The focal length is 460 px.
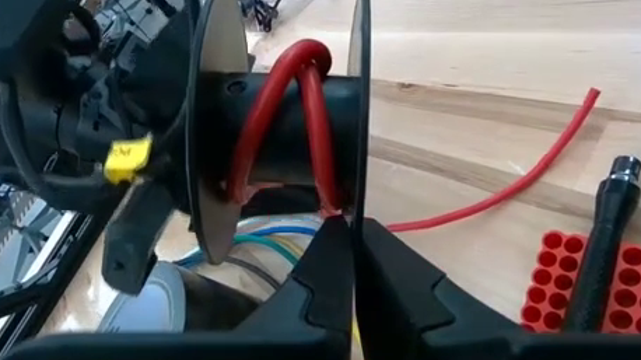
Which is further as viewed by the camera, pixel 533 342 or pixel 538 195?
pixel 538 195

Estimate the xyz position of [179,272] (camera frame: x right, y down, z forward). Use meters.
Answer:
(-0.083, 0.054, 0.268)

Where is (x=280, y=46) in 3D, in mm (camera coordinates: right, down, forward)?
(-43, -143, 479)

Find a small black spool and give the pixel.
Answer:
[275, 118]

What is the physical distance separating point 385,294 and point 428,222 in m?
0.185

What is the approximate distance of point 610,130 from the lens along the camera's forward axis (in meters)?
0.210

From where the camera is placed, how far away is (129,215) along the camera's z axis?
19.7 centimetres

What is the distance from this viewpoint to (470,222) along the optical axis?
23.8cm

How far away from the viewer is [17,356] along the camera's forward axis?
3.4 centimetres

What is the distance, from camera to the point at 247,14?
554 mm

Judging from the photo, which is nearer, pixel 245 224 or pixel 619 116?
pixel 619 116

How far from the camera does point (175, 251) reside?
0.430m

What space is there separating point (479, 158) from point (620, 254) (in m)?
0.091

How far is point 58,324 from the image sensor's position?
1.746 ft

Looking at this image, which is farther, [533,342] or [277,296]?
[277,296]

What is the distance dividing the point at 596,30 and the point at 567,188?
0.305 feet

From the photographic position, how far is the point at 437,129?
0.923 feet

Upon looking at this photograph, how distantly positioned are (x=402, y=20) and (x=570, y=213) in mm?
212

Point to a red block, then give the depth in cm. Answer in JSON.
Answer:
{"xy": [626, 299], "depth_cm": 16.9}
